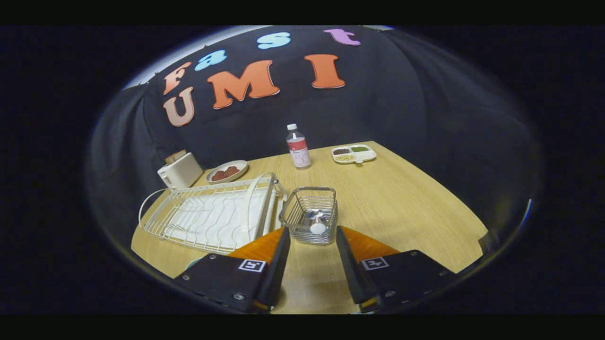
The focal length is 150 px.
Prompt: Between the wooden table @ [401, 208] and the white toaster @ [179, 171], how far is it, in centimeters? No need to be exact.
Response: ~79 cm

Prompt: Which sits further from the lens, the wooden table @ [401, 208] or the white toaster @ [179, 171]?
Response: the white toaster

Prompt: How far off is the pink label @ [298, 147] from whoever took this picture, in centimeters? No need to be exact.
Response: ~48 cm

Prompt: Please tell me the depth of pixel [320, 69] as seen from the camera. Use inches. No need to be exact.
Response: ~22 in

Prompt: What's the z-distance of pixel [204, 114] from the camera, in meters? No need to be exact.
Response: ~0.66 m

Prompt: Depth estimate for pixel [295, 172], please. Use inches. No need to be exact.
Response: ~21 in

